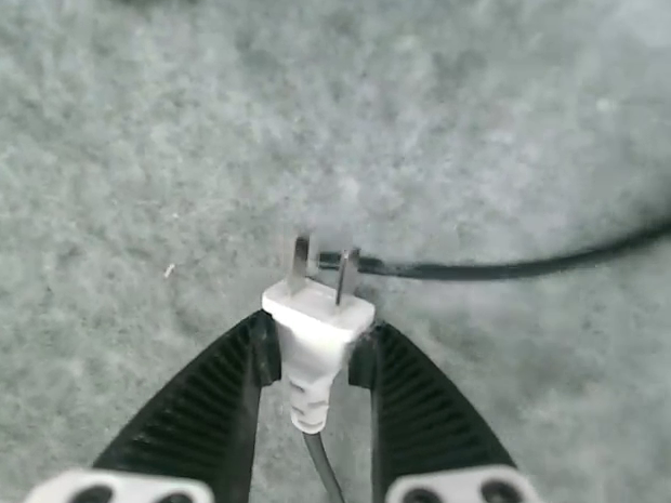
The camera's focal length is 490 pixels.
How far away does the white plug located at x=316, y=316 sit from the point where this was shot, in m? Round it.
0.11 meters
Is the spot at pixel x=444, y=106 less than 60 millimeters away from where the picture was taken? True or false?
false
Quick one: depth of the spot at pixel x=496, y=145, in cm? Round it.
10 centimeters
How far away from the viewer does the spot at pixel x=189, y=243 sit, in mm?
121 millimeters
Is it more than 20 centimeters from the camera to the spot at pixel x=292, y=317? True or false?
false
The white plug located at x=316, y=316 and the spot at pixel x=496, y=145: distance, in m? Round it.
0.05 meters
